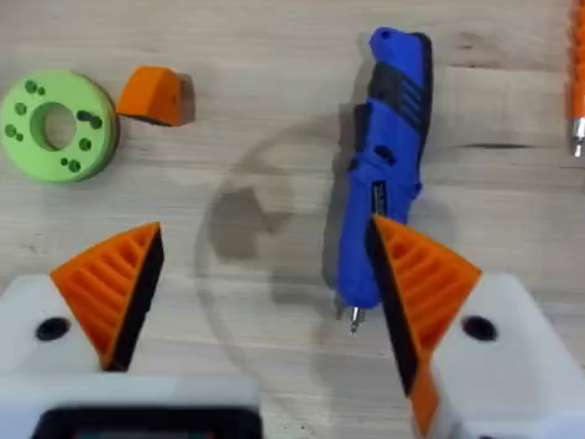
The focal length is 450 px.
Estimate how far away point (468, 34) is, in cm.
34.4
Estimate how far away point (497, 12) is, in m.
0.341
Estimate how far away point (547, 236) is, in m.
0.356
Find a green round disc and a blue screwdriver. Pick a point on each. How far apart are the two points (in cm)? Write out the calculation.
Green round disc: pixel (51, 88), depth ≈ 34.7 cm
Blue screwdriver: pixel (393, 115), depth ≈ 31.7 cm
Offset across the image ≈ 25.5 cm
Depth offset = 34.7 - 31.7 = 3.0 cm
Straight-line distance = sqrt(offset across the image^2 + depth offset^2) = sqrt(25.5^2 + 3.0^2) = 25.7 cm
